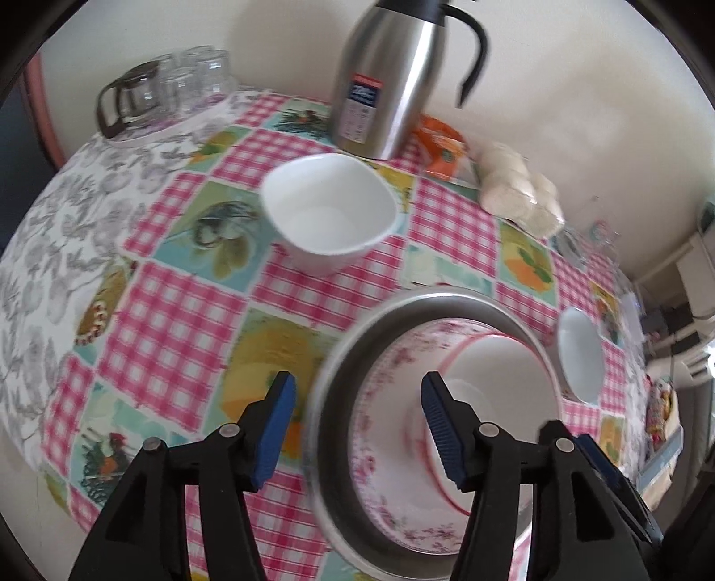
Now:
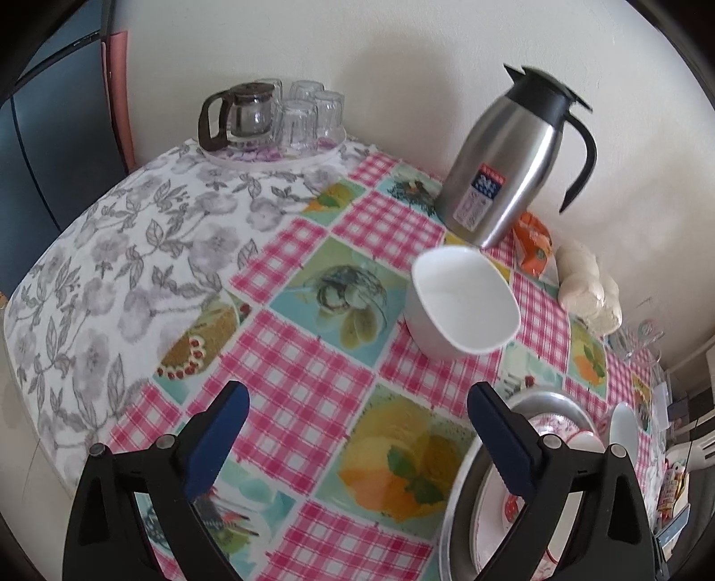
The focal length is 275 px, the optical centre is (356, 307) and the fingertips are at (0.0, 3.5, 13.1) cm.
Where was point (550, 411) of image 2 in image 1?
[457, 315]
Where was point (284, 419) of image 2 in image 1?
[168, 358]
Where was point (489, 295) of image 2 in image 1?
[362, 196]
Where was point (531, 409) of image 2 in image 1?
[424, 312]
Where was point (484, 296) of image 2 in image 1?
[361, 199]
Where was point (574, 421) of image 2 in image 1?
[499, 327]
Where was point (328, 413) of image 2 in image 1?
[205, 346]
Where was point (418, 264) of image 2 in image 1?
[271, 180]
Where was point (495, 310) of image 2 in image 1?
[369, 209]
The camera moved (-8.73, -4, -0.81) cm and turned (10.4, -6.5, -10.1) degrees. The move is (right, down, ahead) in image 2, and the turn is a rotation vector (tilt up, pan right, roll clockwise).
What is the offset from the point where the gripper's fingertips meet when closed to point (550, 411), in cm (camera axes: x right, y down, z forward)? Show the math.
Same point in image 1: (457, 315)
Lens distortion: too large to triangulate
Depth ≈ 19.9 cm
Right of the camera ≈ 18.5 cm
Down from the camera ≈ 9.9 cm
From the fingertips = (right, down, depth) - fingertips = (18.5, 9.9, 19.9) - (0.0, 3.5, 13.1) = (18.5, 6.4, 6.8) cm
Would closing now pinch that exact spot? no
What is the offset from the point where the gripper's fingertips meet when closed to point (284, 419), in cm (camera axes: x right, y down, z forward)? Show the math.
Same point in image 1: (168, 358)
Lens distortion: too large to triangulate
Depth ≈ 20.8 cm
Right of the camera ≈ -5.9 cm
Down from the camera ≈ 9.2 cm
From the fingertips = (right, down, depth) - fingertips = (-5.9, 9.2, 20.8) - (0.0, 3.5, 13.1) = (-5.9, 5.7, 7.7) cm
Would closing now pinch that exact spot? no
